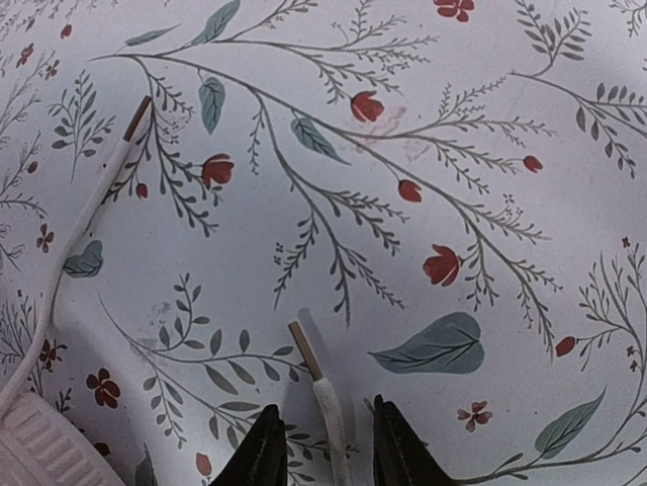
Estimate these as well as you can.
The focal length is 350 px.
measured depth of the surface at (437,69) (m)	0.105
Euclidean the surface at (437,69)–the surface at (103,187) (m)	0.130
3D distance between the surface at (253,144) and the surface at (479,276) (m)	0.083
